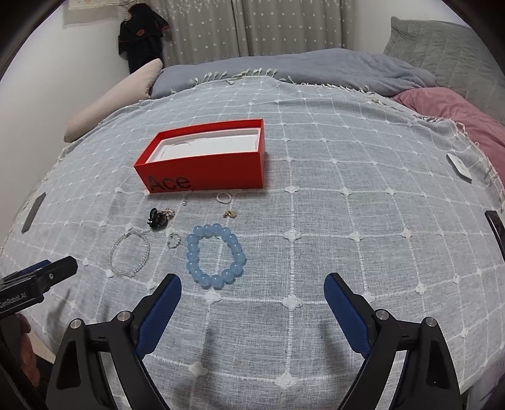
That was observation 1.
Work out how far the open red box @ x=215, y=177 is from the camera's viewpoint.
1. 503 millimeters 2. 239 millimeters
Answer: 2
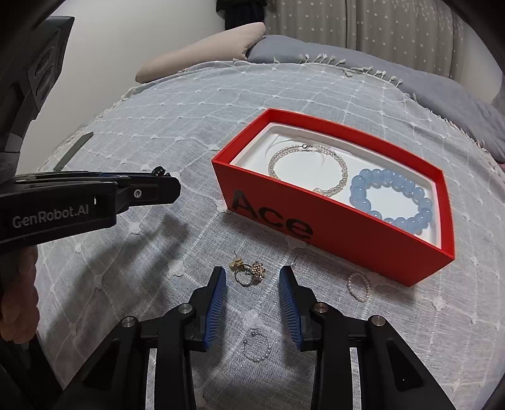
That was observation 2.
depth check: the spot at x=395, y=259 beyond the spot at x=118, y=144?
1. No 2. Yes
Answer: 1
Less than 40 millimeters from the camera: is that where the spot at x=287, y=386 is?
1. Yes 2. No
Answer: 2
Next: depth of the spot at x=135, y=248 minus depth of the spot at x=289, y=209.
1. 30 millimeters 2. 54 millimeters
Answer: 1
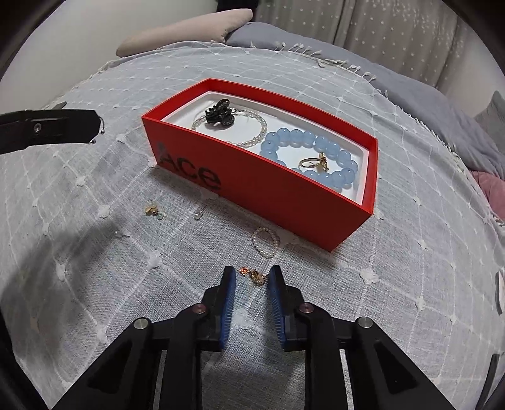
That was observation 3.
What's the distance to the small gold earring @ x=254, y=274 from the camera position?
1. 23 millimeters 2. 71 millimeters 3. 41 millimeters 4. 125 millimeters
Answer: 4
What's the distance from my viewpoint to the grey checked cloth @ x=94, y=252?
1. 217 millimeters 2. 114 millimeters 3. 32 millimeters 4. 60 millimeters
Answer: 2
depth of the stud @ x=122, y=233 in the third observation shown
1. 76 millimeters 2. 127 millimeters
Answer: 2
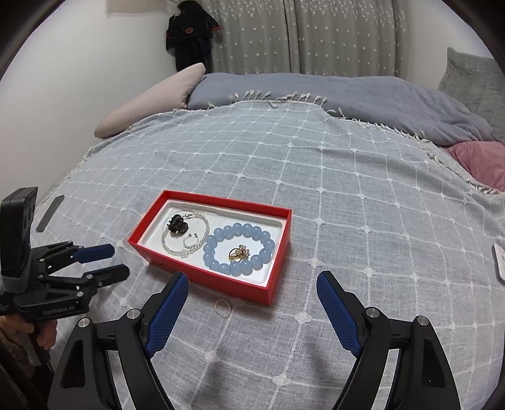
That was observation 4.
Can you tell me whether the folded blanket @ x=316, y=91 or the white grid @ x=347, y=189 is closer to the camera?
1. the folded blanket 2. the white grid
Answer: 2
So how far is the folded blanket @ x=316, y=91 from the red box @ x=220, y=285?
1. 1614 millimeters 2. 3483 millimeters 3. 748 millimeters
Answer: 3
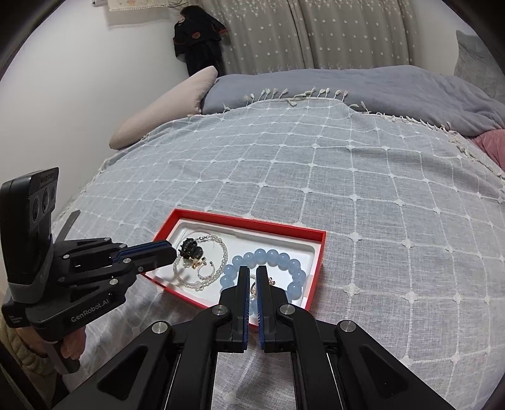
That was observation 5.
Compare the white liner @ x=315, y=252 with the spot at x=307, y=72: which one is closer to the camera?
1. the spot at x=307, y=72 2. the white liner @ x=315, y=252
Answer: 2
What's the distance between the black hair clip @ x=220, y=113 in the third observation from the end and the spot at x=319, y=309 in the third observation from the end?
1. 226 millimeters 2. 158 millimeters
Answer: 2
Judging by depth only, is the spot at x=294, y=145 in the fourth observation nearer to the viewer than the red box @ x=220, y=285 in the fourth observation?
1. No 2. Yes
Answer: 1
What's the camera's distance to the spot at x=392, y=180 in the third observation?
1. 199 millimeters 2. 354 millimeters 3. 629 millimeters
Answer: 1
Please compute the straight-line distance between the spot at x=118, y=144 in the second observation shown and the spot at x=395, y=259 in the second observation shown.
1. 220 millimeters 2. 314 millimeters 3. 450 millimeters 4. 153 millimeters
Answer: 3
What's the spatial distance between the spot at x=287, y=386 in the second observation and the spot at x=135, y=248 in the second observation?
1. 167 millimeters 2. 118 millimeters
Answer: 1
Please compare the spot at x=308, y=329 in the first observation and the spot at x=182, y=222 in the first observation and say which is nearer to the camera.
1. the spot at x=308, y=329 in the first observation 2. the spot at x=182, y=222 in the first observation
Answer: 1
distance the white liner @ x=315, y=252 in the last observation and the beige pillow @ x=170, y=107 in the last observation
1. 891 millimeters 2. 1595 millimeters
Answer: 1
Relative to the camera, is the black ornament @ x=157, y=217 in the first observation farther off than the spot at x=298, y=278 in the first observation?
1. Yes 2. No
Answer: 1
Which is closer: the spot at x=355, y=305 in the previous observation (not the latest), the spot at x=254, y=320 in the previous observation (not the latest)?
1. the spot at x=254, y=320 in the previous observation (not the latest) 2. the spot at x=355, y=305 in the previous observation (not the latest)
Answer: 2
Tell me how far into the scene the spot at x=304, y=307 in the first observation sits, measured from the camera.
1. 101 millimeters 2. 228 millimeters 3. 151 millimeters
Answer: 3
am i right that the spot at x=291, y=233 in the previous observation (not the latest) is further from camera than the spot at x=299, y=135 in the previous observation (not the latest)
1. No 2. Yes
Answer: 1
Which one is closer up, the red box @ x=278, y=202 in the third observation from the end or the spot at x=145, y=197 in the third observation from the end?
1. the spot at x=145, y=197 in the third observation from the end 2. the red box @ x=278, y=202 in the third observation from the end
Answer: 2
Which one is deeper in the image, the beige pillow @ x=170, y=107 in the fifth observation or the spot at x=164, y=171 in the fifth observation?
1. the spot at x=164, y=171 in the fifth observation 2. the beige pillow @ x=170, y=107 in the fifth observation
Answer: 2
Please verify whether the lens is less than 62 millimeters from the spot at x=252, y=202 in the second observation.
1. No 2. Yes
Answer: 1
